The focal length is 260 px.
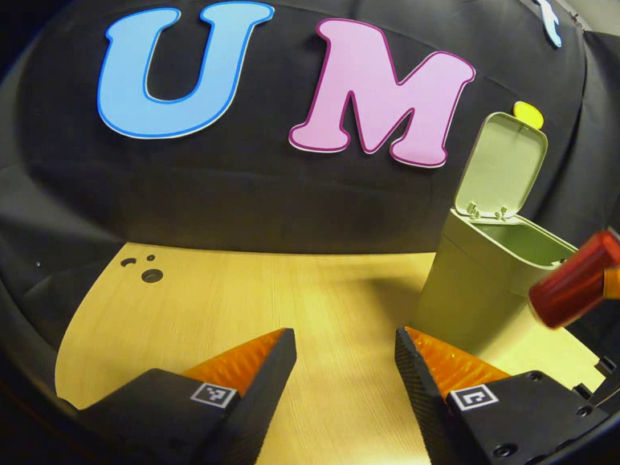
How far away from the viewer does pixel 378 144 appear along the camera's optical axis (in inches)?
18.65

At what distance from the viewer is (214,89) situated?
0.355m

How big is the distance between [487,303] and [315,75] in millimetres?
496

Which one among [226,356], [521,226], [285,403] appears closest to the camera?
[226,356]

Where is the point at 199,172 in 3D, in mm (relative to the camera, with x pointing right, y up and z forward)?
(-223, 131, 468)

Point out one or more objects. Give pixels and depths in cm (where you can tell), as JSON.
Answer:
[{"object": "can", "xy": [573, 284]}, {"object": "light wooden table", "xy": [247, 307], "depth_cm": 46.8}]

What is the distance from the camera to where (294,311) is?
1.548 feet

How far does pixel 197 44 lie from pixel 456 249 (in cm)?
57.6

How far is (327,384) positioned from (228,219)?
16.58 inches

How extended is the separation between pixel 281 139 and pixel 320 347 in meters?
0.424

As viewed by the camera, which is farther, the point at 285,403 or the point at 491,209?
the point at 491,209

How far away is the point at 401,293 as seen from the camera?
1.783 feet

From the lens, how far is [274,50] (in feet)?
1.099

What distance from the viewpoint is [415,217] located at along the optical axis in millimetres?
608

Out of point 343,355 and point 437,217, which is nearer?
point 343,355

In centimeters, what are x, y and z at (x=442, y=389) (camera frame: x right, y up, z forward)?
(4.9, -7.2, 7.4)

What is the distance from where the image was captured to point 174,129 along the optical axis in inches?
15.20

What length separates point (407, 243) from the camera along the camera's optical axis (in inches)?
26.07
